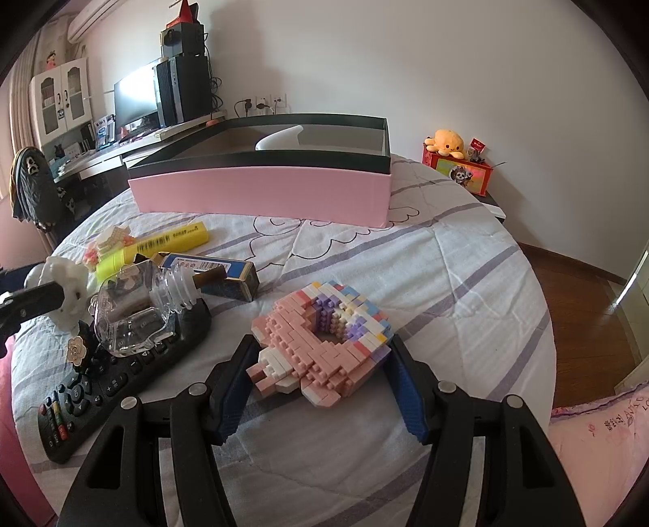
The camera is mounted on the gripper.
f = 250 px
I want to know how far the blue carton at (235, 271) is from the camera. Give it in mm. 134
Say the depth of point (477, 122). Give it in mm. 901
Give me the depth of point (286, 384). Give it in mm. 87
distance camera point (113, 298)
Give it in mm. 94
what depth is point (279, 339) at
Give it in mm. 98
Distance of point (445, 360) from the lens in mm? 105
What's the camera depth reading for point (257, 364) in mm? 92
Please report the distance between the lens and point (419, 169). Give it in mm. 295
